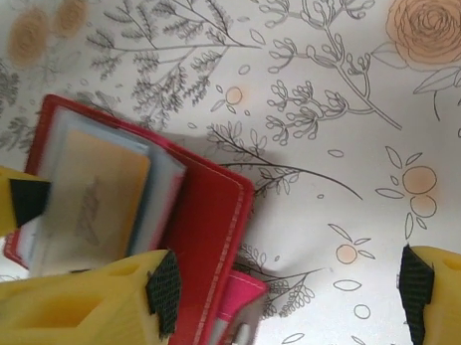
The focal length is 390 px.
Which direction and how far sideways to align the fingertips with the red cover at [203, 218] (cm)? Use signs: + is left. 3.7
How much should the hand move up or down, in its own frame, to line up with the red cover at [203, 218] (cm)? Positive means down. 4.1
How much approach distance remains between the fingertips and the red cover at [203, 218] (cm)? 6.8
